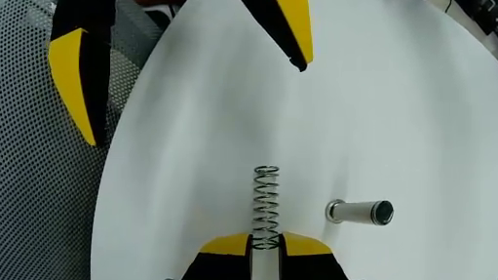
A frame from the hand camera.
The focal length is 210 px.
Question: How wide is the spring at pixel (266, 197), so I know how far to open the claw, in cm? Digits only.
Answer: 1.6

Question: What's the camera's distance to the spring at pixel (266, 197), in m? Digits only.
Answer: 0.131

